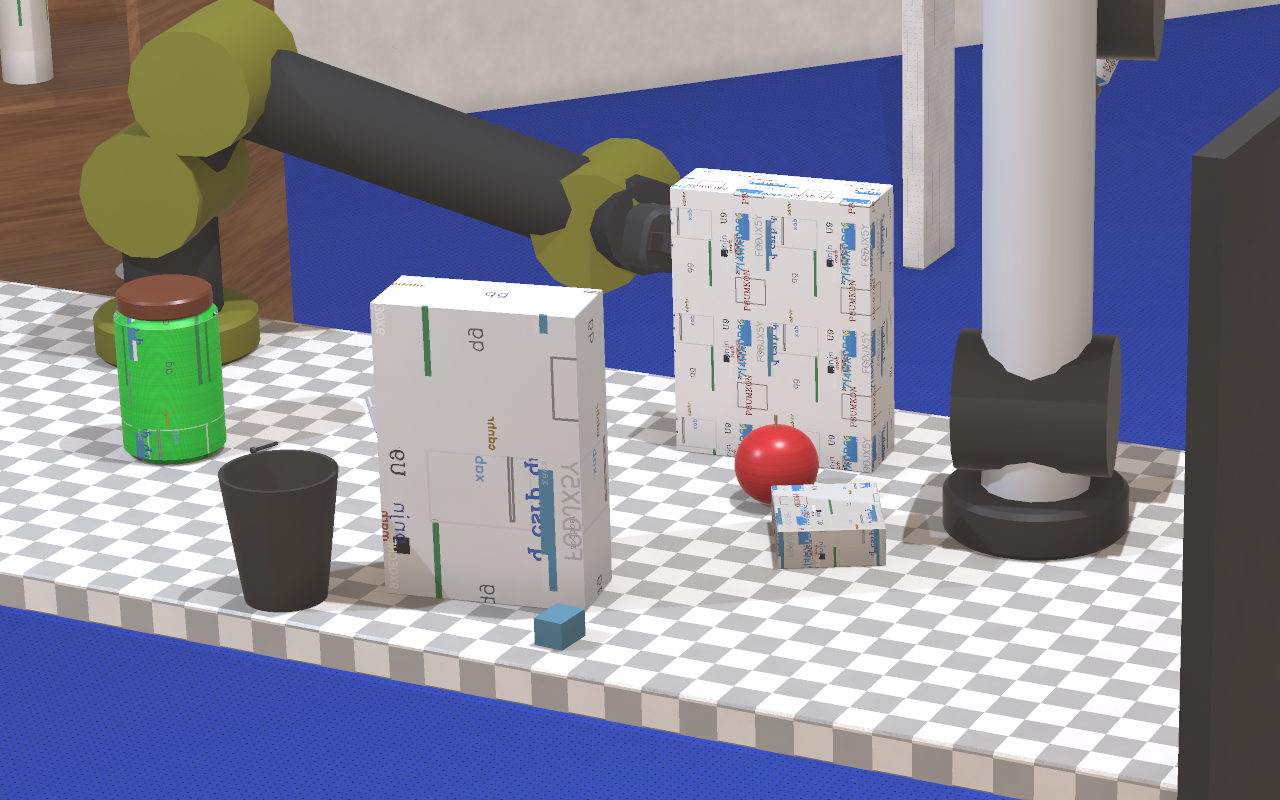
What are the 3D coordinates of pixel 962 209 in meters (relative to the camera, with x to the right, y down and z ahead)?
(0.509, -0.301, 5.924)

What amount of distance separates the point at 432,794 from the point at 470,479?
1.44 meters

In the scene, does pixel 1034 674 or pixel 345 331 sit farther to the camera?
pixel 345 331

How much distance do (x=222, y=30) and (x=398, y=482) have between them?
1.860ft

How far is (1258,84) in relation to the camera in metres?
6.58

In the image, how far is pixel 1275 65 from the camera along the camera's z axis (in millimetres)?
6697

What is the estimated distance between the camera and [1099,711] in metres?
2.42

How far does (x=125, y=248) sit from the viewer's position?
3.08m

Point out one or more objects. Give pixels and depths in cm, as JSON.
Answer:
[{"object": "jar", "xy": [169, 369], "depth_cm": 286.7}]

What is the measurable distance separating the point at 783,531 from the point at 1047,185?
1.007ft

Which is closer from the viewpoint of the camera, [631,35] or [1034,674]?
[1034,674]

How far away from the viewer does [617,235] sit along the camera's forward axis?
3.13 meters

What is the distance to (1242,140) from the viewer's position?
7.208 ft

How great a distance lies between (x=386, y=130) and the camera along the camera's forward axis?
3084mm

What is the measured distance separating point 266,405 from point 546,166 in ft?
1.06

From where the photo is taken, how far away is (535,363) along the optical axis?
2549 millimetres

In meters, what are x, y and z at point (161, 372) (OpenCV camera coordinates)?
(-0.365, -0.021, 2.867)
